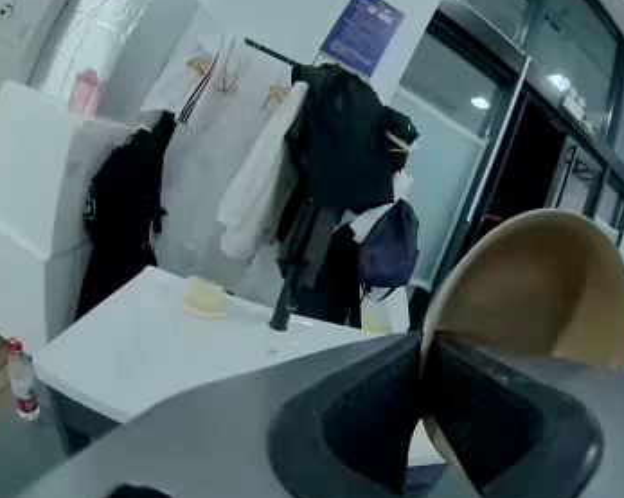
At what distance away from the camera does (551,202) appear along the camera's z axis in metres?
1.722

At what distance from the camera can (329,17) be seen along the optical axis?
3.564 ft

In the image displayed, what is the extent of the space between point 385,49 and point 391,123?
1.716 feet

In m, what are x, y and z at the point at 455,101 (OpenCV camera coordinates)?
(0.991, -1.085, 1.595)

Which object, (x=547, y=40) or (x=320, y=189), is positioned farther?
(x=547, y=40)

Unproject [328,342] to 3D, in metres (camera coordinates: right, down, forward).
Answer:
(0.032, 0.232, 0.689)

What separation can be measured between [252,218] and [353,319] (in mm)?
623

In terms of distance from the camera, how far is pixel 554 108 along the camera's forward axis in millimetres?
1442

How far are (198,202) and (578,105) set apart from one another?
9.862ft

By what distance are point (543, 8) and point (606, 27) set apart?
1.500 metres

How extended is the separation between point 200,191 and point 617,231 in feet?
13.955

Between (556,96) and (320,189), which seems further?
(556,96)

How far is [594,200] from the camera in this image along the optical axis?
177.0 cm

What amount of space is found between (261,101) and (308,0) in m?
0.566

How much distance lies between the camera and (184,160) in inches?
50.79

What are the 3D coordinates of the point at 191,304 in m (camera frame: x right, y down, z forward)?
(-0.264, 0.123, 0.626)

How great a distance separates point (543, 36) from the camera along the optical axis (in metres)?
1.364

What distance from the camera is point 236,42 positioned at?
3.077 ft

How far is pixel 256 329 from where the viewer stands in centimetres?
65.1

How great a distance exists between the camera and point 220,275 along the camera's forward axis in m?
1.454

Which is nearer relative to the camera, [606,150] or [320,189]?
[320,189]
